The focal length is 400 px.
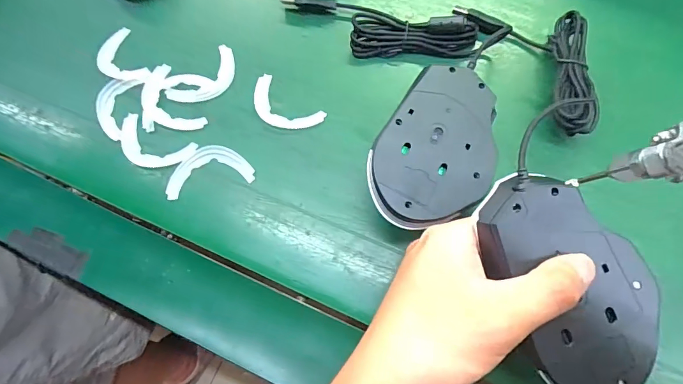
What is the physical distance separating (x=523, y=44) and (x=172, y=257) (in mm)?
319

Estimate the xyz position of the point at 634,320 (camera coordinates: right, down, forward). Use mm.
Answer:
(147, 65, 199)

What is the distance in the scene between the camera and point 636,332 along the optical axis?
199 mm

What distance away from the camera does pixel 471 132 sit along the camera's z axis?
0.256 m

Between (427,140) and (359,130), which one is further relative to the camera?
(359,130)

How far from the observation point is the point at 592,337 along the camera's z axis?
0.643 ft

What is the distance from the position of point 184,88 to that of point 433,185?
0.224 m

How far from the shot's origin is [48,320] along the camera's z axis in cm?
43.4

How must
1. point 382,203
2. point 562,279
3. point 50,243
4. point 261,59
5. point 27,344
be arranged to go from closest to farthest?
1. point 562,279
2. point 382,203
3. point 50,243
4. point 261,59
5. point 27,344

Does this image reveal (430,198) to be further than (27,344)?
No

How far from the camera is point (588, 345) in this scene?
195 mm

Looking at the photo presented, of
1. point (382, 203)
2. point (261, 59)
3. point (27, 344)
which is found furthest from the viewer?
point (27, 344)

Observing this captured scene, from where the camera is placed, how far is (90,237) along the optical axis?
0.284m

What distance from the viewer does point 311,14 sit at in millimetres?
350

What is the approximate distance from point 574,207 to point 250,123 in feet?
0.750

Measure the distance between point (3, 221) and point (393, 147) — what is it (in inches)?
11.78

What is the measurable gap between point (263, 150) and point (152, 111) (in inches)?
3.92

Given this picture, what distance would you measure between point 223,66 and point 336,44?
0.097 meters

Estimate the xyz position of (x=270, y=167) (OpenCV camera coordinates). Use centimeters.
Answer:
(-5.3, -1.8, 29.8)

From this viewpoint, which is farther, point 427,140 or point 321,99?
point 321,99

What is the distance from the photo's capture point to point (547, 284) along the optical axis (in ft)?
0.591

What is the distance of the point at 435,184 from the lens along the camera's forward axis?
0.796ft

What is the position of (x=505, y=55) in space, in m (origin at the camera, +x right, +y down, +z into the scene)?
(0.135, -0.112, 0.326)
